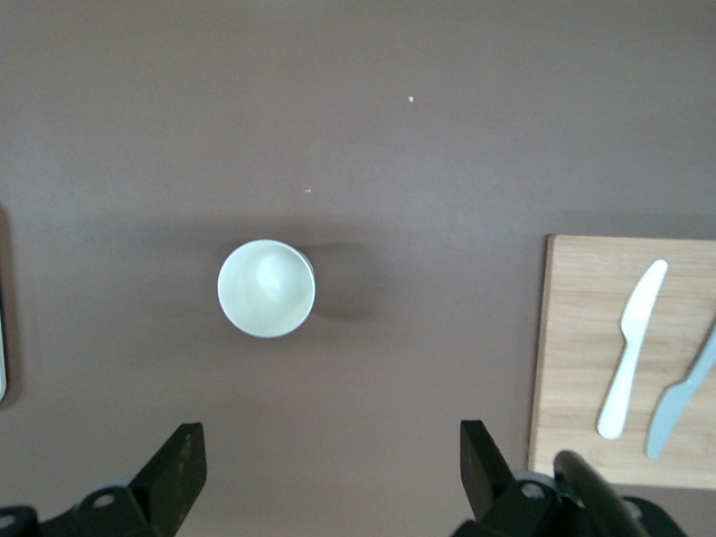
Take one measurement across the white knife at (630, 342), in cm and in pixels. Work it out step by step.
Physical size ≈ 16.8 cm
Opposite edges: (605, 436), (652, 263)
Size in the image = √((652 - 605)² + (436 - 263)²) = 179 px
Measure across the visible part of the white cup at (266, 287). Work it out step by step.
Physical size ≈ 7.6 cm
Opposite edges: (266, 239), (266, 337)
Size in the image = 337 - 239 = 98 px
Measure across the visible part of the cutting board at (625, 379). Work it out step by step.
Physical size ≈ 23.6 cm
Opposite edges: (621, 483), (631, 239)
Size in the image = √((631 - 621)² + (483 - 239)²) = 244 px
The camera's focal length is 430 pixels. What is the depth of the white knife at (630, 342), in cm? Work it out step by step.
Depth = focal length × physical size / size in the image = 430 × 16.8 / 179 = 40.4 cm
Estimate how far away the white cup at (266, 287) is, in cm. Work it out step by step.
Depth = focal length × physical size / size in the image = 430 × 7.6 / 98 = 33.3 cm
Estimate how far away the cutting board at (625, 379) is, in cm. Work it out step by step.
Depth = focal length × physical size / size in the image = 430 × 23.6 / 244 = 41.6 cm
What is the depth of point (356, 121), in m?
0.399
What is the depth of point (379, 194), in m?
0.405
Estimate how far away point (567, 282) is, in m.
0.396
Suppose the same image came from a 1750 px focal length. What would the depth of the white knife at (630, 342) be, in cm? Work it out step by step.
Depth = focal length × physical size / size in the image = 1750 × 16.8 / 179 = 164.2 cm
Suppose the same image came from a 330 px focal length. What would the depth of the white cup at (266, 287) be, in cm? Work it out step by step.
Depth = focal length × physical size / size in the image = 330 × 7.6 / 98 = 25.6 cm
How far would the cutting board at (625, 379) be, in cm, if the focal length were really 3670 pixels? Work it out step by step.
Depth = focal length × physical size / size in the image = 3670 × 23.6 / 244 = 355.0 cm
